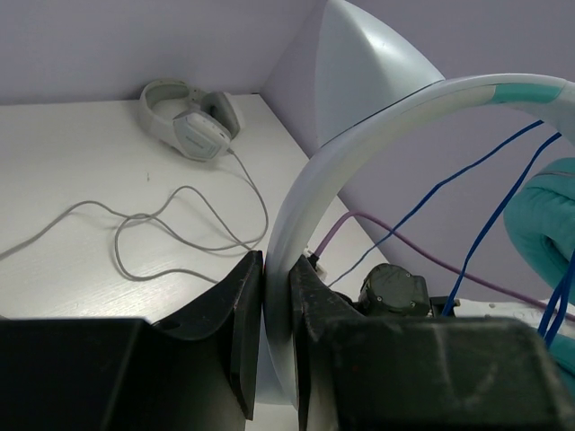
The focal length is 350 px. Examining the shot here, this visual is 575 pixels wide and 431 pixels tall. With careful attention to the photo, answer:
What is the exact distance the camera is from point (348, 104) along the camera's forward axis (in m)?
0.12

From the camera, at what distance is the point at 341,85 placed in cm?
11.8

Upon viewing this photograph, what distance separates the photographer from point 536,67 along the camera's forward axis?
613mm

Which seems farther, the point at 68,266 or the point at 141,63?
the point at 141,63

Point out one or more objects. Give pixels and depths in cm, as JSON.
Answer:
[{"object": "teal cup", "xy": [548, 224], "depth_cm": 13.9}, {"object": "headband", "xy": [296, 206], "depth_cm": 11.9}]

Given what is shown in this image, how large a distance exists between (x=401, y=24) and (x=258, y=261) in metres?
0.77

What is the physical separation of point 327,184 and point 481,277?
0.82m

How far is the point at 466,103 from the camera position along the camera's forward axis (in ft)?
0.38

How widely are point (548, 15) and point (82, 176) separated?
815 mm

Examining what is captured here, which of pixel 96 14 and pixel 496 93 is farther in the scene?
pixel 96 14

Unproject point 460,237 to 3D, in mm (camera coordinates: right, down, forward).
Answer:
(389, 39, 799)

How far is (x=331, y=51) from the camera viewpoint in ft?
0.39

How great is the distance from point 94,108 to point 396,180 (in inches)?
26.15

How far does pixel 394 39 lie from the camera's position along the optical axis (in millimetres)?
115

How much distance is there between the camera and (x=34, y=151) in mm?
540

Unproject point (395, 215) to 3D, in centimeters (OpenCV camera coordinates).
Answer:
(26.3, -1.4, 87.7)

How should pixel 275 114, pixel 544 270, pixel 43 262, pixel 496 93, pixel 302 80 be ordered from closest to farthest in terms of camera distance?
pixel 496 93, pixel 544 270, pixel 43 262, pixel 302 80, pixel 275 114

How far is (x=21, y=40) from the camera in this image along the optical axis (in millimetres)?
501
